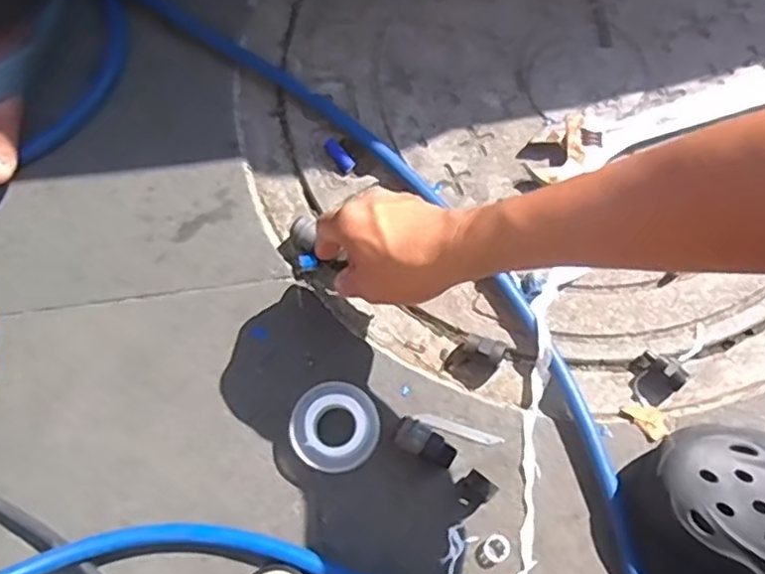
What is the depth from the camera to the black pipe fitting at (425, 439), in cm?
53.3
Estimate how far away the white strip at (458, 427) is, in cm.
55.2
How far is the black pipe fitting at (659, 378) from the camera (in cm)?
55.8
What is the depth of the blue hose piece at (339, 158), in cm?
62.0
